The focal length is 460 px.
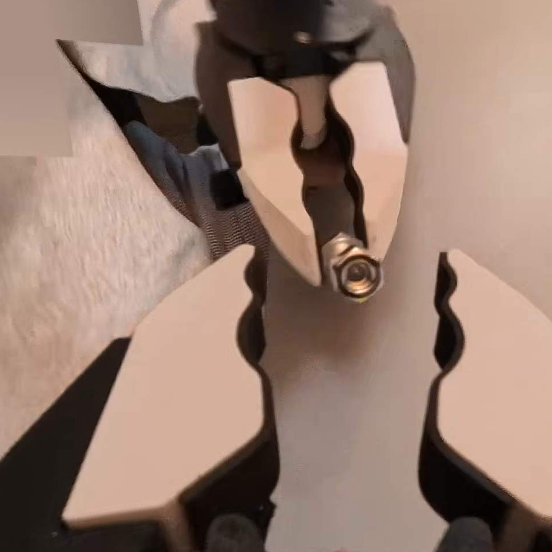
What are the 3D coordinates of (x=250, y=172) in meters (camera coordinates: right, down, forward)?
(-0.008, -0.042, 0.192)

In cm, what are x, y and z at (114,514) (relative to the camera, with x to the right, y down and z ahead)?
(-2.0, 3.2, 6.6)

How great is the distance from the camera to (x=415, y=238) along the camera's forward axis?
0.938 feet

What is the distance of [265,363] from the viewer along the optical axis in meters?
0.292

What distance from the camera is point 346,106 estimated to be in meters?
0.196

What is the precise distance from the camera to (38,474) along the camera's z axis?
0.239 feet

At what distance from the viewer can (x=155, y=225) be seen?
0.335 metres

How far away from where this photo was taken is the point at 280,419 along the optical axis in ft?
0.904

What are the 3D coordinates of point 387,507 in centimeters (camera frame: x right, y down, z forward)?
(6.1, 12.3, 23.8)

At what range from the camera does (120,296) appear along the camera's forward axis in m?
0.322

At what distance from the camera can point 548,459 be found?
64 millimetres

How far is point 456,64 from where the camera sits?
32.2cm
